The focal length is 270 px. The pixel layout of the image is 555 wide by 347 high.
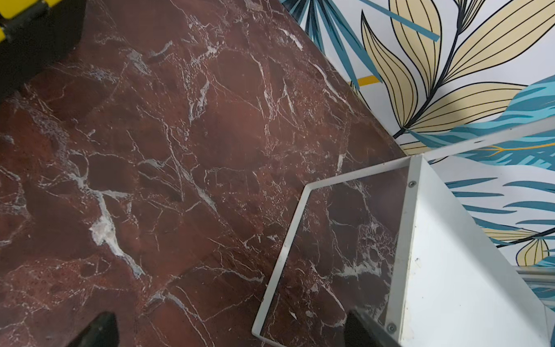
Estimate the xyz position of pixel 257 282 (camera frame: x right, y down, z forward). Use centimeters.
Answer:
(-2.8, 12.3, 33.8)

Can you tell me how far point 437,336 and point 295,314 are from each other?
0.535 ft

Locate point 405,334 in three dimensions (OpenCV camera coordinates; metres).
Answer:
(0.090, 0.109, 0.222)

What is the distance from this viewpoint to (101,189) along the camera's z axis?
0.797 feet

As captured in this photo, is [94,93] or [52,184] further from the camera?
[94,93]

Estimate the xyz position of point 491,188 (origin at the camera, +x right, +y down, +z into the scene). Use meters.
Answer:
(0.464, 0.029, 0.704)

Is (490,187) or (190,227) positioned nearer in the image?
(190,227)

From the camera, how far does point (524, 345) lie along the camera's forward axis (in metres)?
0.35

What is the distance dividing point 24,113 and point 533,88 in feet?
2.34

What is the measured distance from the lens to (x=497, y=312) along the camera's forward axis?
0.33 metres

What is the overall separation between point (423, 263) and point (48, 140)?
13.72 inches

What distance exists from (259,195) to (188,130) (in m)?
0.12

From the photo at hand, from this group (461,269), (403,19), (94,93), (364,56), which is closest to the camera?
(94,93)

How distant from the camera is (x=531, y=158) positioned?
0.62 meters

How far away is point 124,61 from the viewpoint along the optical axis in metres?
0.28

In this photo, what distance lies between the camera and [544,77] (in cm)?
50.6

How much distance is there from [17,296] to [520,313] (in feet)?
1.68

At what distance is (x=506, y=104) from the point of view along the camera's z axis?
1.819ft

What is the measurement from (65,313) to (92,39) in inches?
10.01

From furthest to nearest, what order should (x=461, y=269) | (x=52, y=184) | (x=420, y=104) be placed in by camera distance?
1. (x=420, y=104)
2. (x=461, y=269)
3. (x=52, y=184)

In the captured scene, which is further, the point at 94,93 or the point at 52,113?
the point at 94,93

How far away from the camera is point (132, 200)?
260 millimetres

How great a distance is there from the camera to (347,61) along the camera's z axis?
22.57 inches
